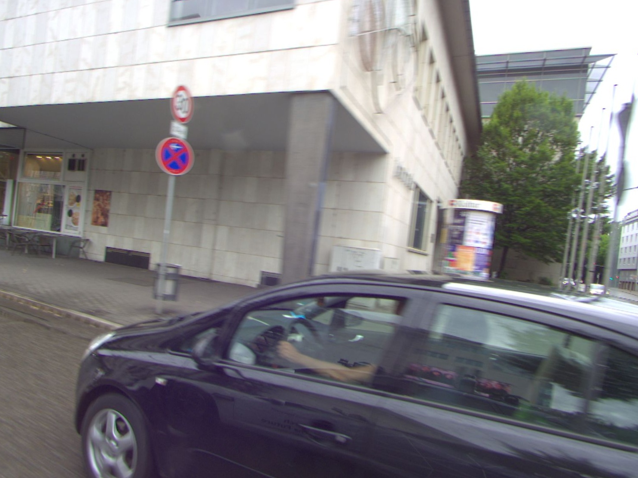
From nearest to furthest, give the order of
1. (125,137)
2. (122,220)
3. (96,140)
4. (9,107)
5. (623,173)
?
(623,173)
(9,107)
(125,137)
(96,140)
(122,220)

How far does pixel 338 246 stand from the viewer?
10393mm

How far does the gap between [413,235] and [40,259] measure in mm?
12171

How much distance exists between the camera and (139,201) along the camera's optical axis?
535 inches

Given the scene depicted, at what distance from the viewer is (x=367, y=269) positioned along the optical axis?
1007cm

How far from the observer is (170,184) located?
13171 mm

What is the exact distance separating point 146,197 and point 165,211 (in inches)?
37.0

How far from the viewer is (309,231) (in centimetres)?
688

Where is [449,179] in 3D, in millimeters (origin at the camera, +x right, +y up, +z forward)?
(6515, 2844, 21685)

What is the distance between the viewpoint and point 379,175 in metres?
10.6

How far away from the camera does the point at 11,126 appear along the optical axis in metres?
12.4

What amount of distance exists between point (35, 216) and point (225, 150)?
33.0 ft

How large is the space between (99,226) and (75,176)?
216 centimetres

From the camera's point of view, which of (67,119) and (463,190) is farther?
(463,190)

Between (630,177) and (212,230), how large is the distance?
964 centimetres

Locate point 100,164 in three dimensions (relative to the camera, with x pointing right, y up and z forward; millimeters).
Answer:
(-7544, 2488, 14372)

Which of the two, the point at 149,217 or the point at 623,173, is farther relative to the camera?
the point at 149,217

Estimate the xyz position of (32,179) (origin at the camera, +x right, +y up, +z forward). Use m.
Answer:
(-10.89, 2.18, 15.71)

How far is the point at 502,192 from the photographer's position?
89.2 feet

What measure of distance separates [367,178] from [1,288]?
8.24 m

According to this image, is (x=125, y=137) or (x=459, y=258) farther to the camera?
(x=125, y=137)

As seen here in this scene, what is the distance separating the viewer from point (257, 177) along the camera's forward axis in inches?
469

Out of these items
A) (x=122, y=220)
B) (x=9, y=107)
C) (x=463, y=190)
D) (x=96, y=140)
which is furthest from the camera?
(x=463, y=190)
